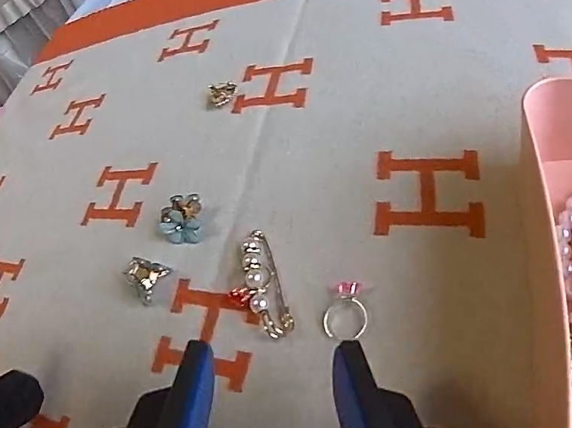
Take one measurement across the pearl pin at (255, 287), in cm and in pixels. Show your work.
True span ≈ 2.1 cm
Endpoints: (232, 295), (278, 280)
Span in the image = √((278 - 232)² + (295 - 280)²) = 48 px
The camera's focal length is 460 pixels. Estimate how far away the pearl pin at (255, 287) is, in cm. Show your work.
Depth = focal length · true span / span in the image = 460 · 2.1 / 48 = 20.1 cm
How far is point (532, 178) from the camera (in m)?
0.136
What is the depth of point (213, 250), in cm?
21.4
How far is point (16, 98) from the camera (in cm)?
42.6
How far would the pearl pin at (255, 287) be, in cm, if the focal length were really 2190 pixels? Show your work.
Depth = focal length · true span / span in the image = 2190 · 2.1 / 48 = 95.8 cm
